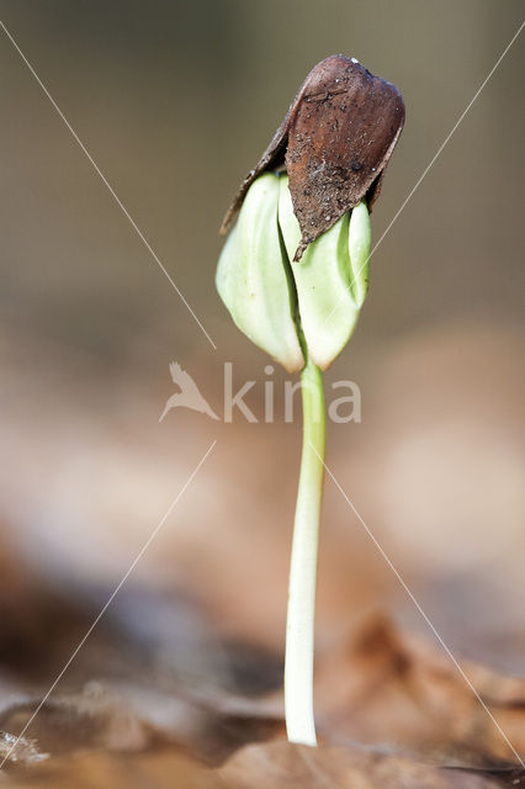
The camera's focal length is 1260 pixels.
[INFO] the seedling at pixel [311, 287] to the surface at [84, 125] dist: 1.4 inches.
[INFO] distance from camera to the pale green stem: 4.1 inches.
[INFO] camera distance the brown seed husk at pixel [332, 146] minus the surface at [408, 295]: -1.0 inches.
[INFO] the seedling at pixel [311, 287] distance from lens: 4.0 inches.
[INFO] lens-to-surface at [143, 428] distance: 4.9 inches.
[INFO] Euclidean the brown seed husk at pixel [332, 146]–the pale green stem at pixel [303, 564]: 1.3 inches.
